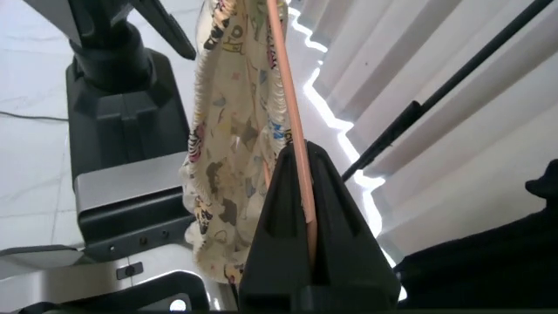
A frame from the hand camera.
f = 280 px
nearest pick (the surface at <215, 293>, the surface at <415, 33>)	The surface at <215, 293>
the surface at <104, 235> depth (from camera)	32.7 centimeters
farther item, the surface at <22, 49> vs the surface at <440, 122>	The surface at <22, 49>
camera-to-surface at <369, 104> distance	146.3 centimeters
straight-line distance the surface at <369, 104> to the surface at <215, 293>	134.8 centimeters
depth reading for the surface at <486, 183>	93.9 centimeters
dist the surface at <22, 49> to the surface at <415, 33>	175.1 centimeters
